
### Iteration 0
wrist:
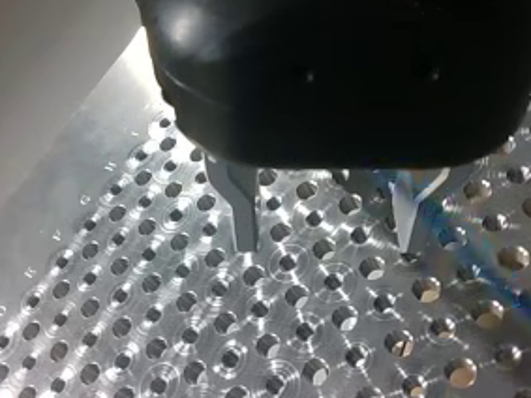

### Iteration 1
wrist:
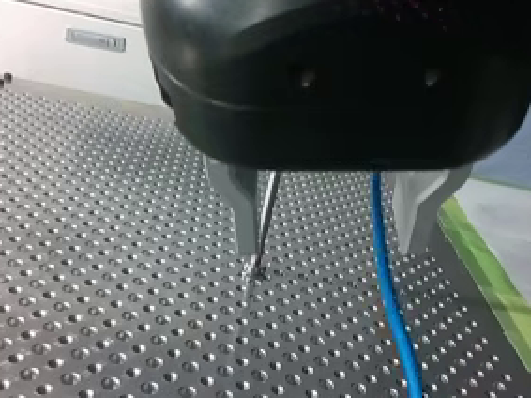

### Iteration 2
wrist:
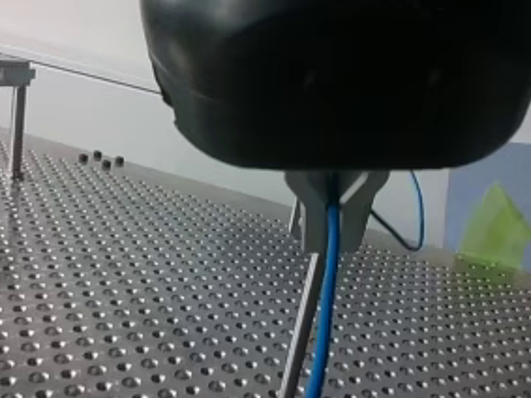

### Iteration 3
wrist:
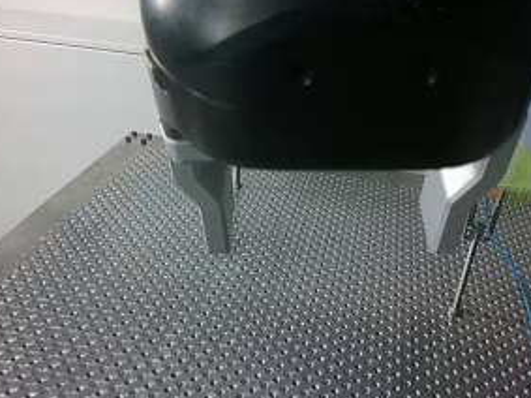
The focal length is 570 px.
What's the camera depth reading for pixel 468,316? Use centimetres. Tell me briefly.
Around 68 centimetres.
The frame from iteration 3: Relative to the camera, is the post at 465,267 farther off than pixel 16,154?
no
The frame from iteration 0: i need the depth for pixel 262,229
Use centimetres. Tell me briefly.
Estimated at 22 centimetres.
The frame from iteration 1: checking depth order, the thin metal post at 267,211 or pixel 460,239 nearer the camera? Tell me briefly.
The thin metal post at 267,211 is nearer the lens.
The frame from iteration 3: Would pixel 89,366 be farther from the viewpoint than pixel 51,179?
no
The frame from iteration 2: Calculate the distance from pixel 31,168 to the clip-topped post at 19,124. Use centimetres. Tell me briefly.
Looks like 7 centimetres.
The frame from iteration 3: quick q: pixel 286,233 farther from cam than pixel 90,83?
no
